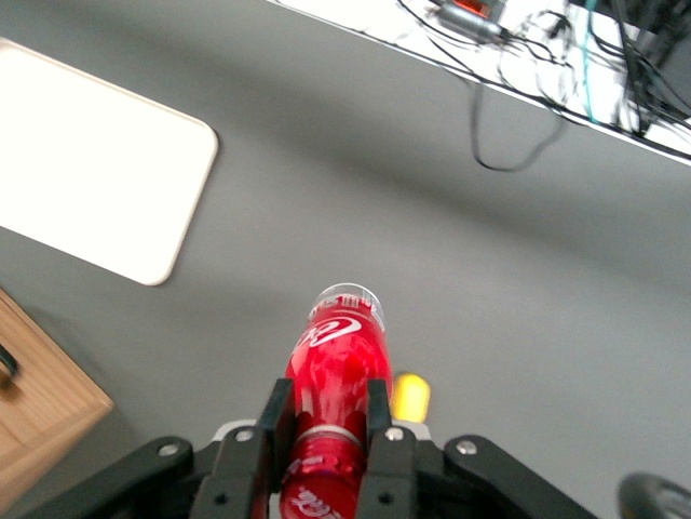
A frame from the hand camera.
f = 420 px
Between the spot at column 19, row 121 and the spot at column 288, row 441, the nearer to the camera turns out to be the spot at column 288, row 441.
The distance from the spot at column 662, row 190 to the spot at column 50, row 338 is 99 centimetres.
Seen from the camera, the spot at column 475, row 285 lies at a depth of 65 centimetres.
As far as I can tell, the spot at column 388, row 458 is 10 centimetres from the camera.
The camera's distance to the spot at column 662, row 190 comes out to 64 centimetres.
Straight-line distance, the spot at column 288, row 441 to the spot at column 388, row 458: 5 centimetres.
